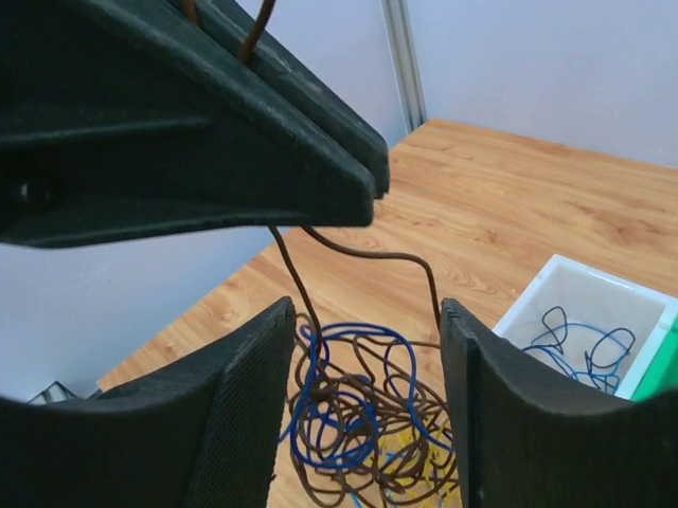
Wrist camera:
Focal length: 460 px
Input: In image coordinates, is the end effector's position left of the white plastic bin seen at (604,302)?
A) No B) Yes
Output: B
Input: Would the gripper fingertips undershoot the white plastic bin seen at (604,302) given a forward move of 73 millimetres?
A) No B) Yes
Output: B
